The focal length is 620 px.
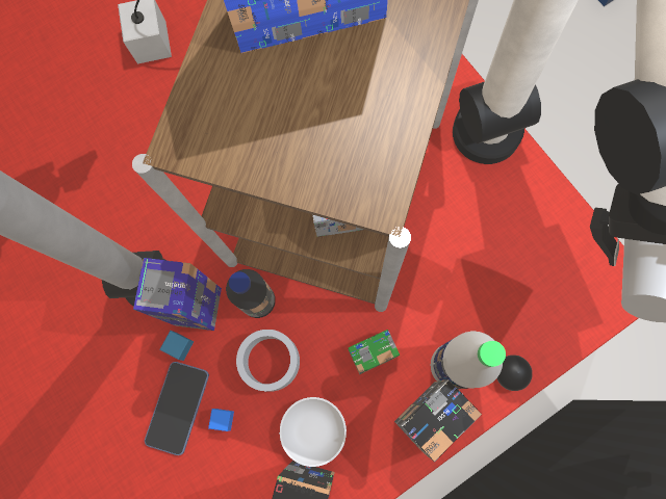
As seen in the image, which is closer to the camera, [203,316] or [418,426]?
[418,426]

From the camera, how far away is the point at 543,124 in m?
2.070

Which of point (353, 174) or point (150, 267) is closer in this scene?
point (353, 174)

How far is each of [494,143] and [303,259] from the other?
387 mm

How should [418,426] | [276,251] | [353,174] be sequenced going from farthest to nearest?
1. [276,251]
2. [418,426]
3. [353,174]

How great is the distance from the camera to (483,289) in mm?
1052

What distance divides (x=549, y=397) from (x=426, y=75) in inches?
58.61

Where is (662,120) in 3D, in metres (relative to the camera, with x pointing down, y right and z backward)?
(-0.099, 0.251, -0.472)

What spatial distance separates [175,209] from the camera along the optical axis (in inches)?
29.26

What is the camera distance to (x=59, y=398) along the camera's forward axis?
40.73 inches

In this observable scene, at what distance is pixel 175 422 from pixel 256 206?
40.7 cm

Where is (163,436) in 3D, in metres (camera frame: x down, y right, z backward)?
(0.303, -0.274, -1.007)

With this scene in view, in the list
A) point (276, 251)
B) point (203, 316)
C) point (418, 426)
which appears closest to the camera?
point (418, 426)

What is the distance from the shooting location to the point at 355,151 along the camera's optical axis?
2.034 ft

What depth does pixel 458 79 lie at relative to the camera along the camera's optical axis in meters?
1.143

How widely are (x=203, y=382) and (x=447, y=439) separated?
16.25 inches

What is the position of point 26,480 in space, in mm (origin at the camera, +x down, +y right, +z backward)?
(375, -497, -1006)

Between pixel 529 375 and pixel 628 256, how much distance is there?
1.035 ft

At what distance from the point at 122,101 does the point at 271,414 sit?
2.083 ft

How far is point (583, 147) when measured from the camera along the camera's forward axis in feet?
6.715

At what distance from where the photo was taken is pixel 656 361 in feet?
6.170

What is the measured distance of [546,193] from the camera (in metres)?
1.086
